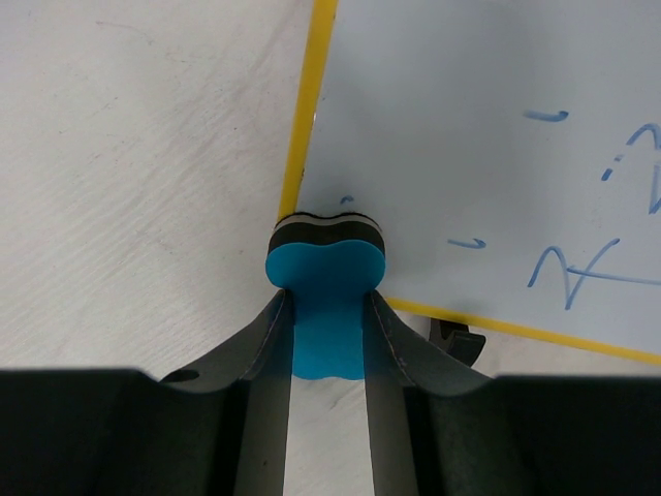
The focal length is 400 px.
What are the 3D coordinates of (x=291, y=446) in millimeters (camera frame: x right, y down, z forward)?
(-19, 93, 193)

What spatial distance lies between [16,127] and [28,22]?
45 mm

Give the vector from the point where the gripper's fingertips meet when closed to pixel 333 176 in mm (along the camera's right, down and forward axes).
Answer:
(2, -48, 8)

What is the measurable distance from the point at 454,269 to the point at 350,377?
6.4 centimetres

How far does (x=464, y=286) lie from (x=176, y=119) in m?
0.148

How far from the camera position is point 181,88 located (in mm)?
180

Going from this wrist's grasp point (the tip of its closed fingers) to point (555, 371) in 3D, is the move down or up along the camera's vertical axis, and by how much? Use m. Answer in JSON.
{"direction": "down", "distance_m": 0.042}

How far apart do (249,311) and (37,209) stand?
0.103 m

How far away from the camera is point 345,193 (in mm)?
159

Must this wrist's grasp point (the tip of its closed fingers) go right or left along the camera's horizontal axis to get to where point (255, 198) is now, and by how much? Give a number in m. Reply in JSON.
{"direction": "left", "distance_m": 0.034}

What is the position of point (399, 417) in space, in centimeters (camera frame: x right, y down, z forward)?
(1.1, 2.6, 6.3)

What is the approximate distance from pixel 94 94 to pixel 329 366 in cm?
15.6

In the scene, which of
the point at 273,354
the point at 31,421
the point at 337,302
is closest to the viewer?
the point at 31,421

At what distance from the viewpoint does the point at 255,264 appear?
18.6 centimetres

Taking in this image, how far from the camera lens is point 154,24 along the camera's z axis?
0.177 meters

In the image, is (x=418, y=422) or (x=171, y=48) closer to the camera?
(x=418, y=422)

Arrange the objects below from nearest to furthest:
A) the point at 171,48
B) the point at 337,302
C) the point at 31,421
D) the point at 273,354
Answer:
the point at 31,421, the point at 273,354, the point at 337,302, the point at 171,48

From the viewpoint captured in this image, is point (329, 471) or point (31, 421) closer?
point (31, 421)

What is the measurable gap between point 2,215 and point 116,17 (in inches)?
3.96

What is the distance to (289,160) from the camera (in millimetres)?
185

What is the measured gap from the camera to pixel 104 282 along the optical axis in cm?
18.1

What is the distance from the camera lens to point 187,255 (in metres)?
0.183

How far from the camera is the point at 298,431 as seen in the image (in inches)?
7.59

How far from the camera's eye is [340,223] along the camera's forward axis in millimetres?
146

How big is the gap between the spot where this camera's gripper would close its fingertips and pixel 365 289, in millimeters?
14

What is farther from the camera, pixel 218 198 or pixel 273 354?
pixel 218 198

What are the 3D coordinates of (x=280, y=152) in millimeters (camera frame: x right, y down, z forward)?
(-24, -46, 185)
